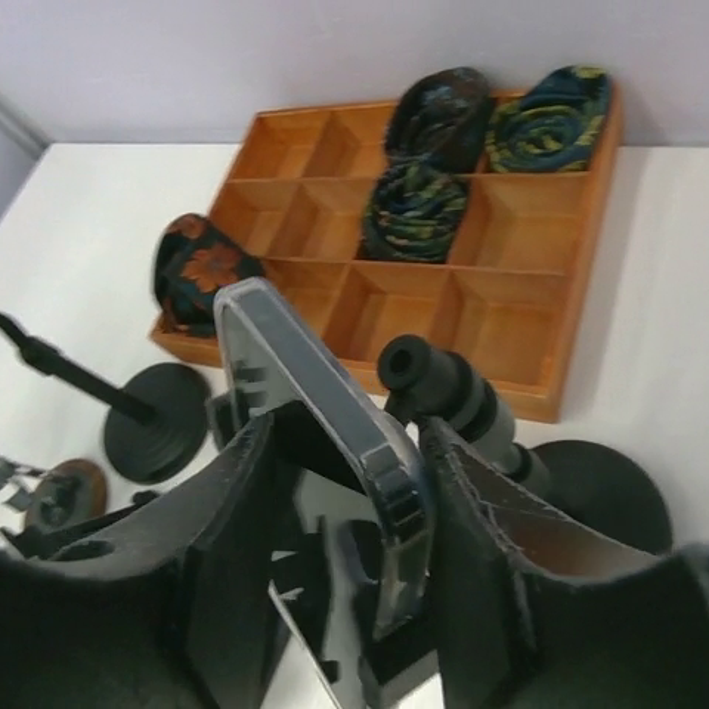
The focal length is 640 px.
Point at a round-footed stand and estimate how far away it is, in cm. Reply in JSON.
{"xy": [149, 449], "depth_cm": 54.5}
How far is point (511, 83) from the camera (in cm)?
51.0
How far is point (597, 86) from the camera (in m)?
0.46
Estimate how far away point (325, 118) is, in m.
0.61
